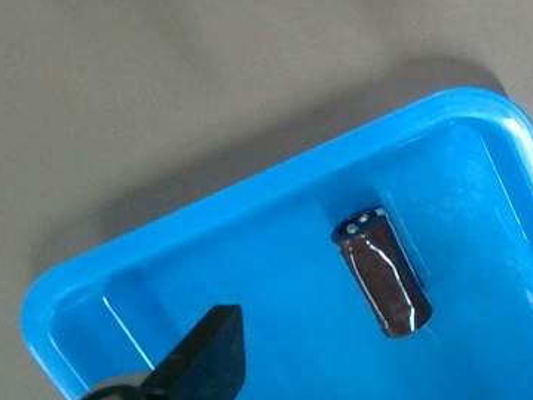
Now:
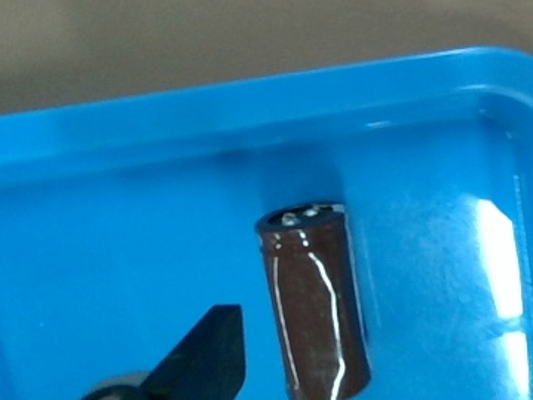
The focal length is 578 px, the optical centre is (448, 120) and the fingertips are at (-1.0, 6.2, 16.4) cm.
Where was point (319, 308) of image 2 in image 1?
[388, 277]
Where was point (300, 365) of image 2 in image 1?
[386, 313]
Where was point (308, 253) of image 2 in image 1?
[370, 247]
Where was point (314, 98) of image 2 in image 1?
[345, 155]
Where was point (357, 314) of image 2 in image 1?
[411, 273]
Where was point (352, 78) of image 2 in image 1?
[365, 135]
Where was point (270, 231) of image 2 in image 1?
[342, 239]
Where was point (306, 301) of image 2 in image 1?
[378, 275]
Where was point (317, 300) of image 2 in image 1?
[384, 273]
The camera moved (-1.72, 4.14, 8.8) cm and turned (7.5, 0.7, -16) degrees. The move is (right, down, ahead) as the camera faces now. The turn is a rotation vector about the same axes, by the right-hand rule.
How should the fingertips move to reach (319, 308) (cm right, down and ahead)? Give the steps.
Match in image 1: (388, 277)
Lens distortion: small
With the camera's turn undone = (388, 277) rotated by (-7.5, -0.7, 16) degrees = (325, 336)
Disparity in y = 336 - 308 = 28 px
Pixels from centre = 336 - 120 = 216 px
Depth = (focal length * move down - pixels from centre * move ahead) / disparity = (578 * 4.14 - 216 * 8.8) / 28 = (2392.92 - 1900.8) / 28 = 492.12 / 28 = 17.6 cm
Right of the camera = (x - centre x) * depth / focal length = (319 - 448) * 17.6 / 578 = -3.9 cm
Down from the camera = (y - centre y) * depth / focal length = (308 - 120) * 17.6 / 578 = 5.7 cm
From the fingertips = (right, down, depth) - fingertips = (-3.9, 5.7, 17.6) - (-1.0, 6.2, 16.4) = (-2.9, -0.5, 1.2) cm
Would the fingertips close on that exact spot? maybe
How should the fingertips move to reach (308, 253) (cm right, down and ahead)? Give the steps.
Match in image 1: (370, 247)
Lens distortion: small
With the camera's turn undone = (370, 247) rotated by (-7.5, -0.7, 16) degrees = (316, 300)
Disparity in y = 300 - 253 = 47 px
Pixels from centre = 300 - 120 = 180 px
Depth = (focal length * move down - pixels from centre * move ahead) / disparity = (578 * 4.14 - 180 * 8.8) / 47 = (2392.92 - 1584) / 47 = 808.92 / 47 = 17.2 cm
Right of the camera = (x - centre x) * depth / focal length = (308 - 448) * 17.2 / 578 = -4.2 cm
Down from the camera = (y - centre y) * depth / focal length = (253 - 120) * 17.2 / 578 = 4.0 cm
From the fingertips = (right, down, depth) - fingertips = (-4.2, 4.0, 17.2) - (-1.0, 6.2, 16.4) = (-3.2, -2.2, 0.8) cm
Would the fingertips close on that exact spot? no
